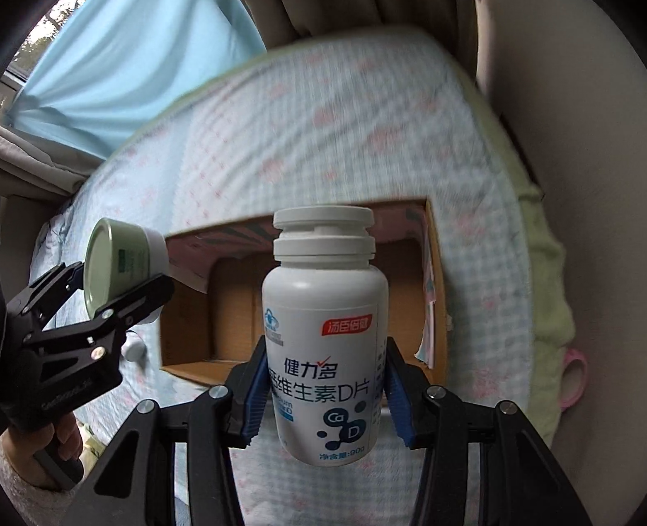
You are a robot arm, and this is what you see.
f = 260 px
depth from camera for the white bottle near [325, 360]
(in centimeters) Don't use digits. eight centimetres
For this image, determine the depth of the spot at [202, 223]. (in centimeters) Don't use digits. forty centimetres
Now find how far the spot at [202, 223] is from the white bottle near [325, 360]. (in centimeters) Don't use digits. thirty-nine centimetres
Of the spot at [406, 487] and the spot at [264, 454], which sits deeper in the scene? the spot at [264, 454]
the depth at the spot at [408, 72] (centimeters)? Don't use digits. thirty-four centimetres
Which is closer to where the photo was taken from, the spot at [272, 436] or the spot at [217, 176]? the spot at [272, 436]
The spot at [374, 71]: less than 80 centimetres from camera? yep
Estimate how far the spot at [264, 454] lies from the spot at [374, 71] in the physical scene. (in centimeters) Don't use digits. sixty-five centimetres
